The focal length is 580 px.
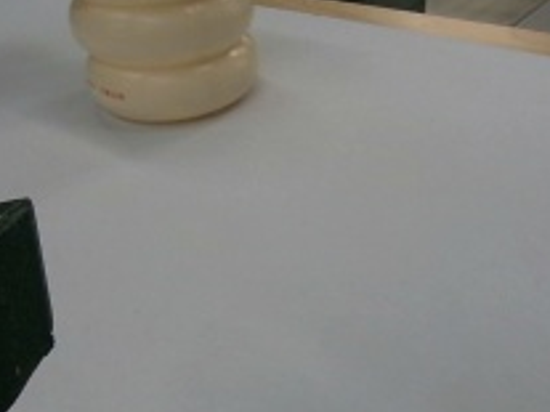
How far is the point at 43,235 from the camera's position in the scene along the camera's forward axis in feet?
0.83

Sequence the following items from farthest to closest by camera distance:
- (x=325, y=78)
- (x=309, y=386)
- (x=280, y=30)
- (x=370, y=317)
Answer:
(x=280, y=30) > (x=325, y=78) > (x=370, y=317) > (x=309, y=386)

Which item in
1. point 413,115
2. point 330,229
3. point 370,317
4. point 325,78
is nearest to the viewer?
point 370,317

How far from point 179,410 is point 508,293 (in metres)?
0.12

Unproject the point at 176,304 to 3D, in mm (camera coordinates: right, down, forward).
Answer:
(-36, 36, 213)

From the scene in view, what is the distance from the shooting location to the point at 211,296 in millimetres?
215

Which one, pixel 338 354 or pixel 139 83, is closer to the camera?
pixel 338 354

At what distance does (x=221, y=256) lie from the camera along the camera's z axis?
23.3cm

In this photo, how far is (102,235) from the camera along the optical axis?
0.822 ft

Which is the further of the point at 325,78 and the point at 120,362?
the point at 325,78

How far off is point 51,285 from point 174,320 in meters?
0.06

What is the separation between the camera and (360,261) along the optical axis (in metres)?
0.22

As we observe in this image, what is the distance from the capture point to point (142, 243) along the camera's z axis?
244mm

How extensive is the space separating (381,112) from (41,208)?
18.5 centimetres

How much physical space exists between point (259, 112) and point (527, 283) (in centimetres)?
18.3

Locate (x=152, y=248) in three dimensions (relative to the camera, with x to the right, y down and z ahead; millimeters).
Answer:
(-50, 18, 240)

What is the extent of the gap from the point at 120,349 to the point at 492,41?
387 mm

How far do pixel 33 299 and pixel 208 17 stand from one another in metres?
0.24

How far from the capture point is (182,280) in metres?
0.22

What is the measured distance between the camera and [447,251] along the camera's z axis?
0.23 metres

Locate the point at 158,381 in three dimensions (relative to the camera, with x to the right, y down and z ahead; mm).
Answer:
(-37, 57, 185)

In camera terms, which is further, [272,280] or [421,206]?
[421,206]

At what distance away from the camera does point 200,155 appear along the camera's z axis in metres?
0.30
